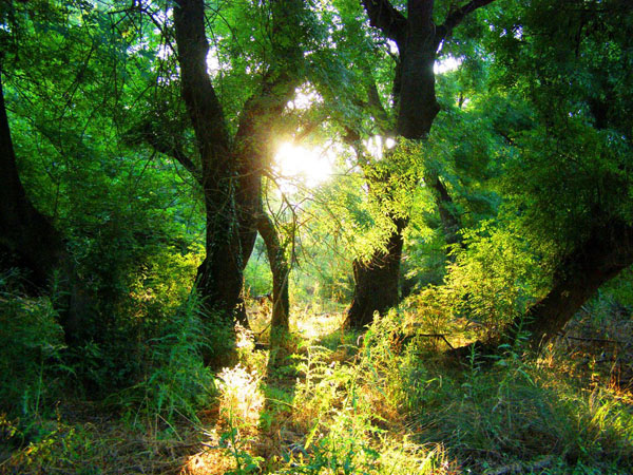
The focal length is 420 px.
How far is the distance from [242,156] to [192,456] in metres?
3.66

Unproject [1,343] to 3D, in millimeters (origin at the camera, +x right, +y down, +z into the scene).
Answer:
(-2192, 738, 2896)

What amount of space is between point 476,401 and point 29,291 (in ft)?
13.8

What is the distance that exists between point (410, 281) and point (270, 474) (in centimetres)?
1358

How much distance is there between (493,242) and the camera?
542cm

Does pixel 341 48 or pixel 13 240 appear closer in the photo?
pixel 13 240

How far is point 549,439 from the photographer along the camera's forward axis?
3191 millimetres

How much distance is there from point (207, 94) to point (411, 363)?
4.01m

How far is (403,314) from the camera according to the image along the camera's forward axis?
5258 mm

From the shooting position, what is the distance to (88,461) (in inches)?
101

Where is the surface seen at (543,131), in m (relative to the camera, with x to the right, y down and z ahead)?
(2.86, -1.34, 5.24)

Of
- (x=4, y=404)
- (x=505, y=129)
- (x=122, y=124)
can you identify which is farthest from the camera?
(x=505, y=129)

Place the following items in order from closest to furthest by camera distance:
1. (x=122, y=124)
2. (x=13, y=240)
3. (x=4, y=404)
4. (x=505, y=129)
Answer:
1. (x=4, y=404)
2. (x=13, y=240)
3. (x=122, y=124)
4. (x=505, y=129)

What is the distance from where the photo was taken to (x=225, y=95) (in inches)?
220

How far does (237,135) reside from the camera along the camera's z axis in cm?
562

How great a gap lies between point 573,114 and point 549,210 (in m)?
1.36

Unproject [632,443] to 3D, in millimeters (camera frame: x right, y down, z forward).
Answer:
(2374, 1550, 3127)

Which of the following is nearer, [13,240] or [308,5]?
[13,240]

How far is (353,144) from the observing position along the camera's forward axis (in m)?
7.21

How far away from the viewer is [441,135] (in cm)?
930

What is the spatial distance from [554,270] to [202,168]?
479cm

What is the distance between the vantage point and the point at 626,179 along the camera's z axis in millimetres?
4672
